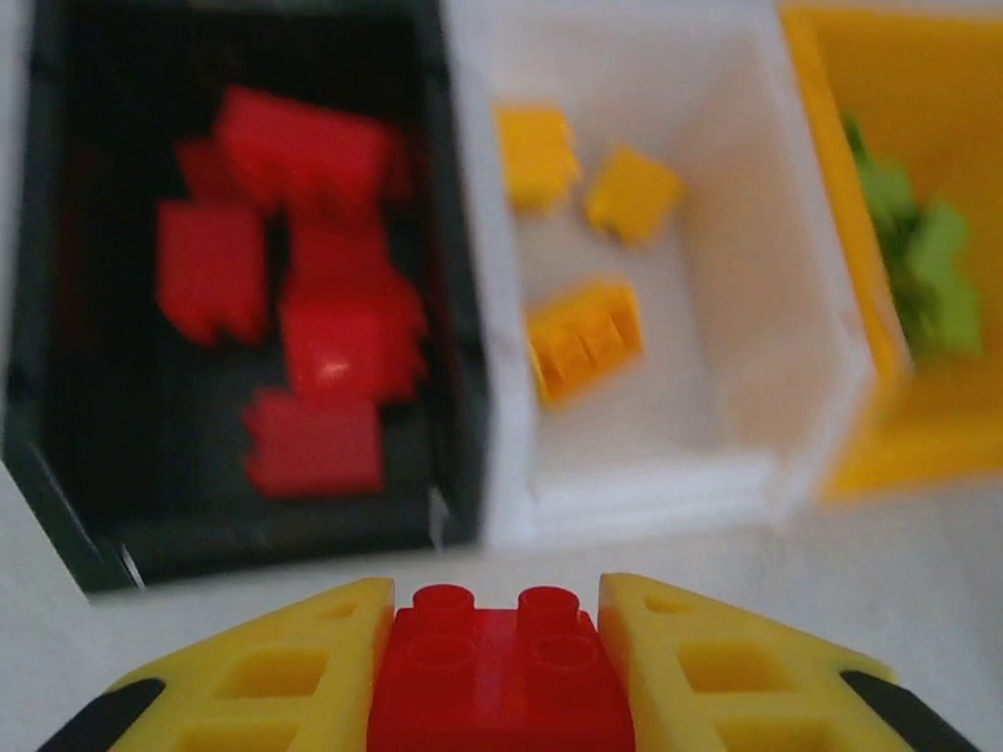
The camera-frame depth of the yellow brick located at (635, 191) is 25.2 cm.
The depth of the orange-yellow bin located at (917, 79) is 25.7 cm.
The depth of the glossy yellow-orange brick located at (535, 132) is 24.2 cm.
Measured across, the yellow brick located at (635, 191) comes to 3.2 cm.
